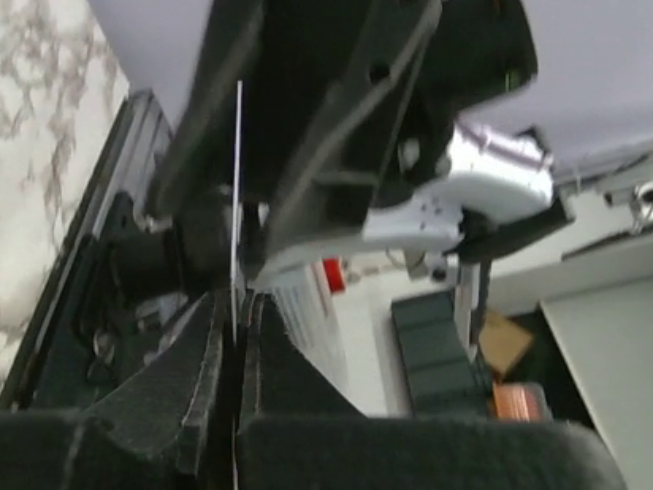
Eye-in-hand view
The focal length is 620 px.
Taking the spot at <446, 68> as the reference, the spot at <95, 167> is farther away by 286 millimeters.
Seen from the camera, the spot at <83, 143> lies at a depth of 579 millimeters.
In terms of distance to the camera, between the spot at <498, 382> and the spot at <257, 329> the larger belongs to the spot at <498, 382>.
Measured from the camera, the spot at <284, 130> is 253 millimeters away.
